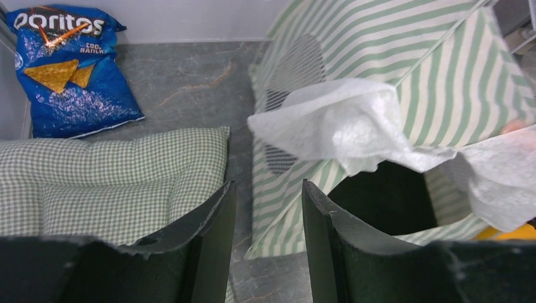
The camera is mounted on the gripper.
If one arm comes in from the left edge of the photo and another from the right, which arm is farther from the green checked cushion at (109, 189), right or left? Answer: Right
Is a rightward sweep from the image centre the one that risks meeting the green checked cushion at (109, 189)? Answer: No
From the camera's view, which way, left or right, would the gripper need to slide to meet the pet tent at (475, 97)? Answer: Right
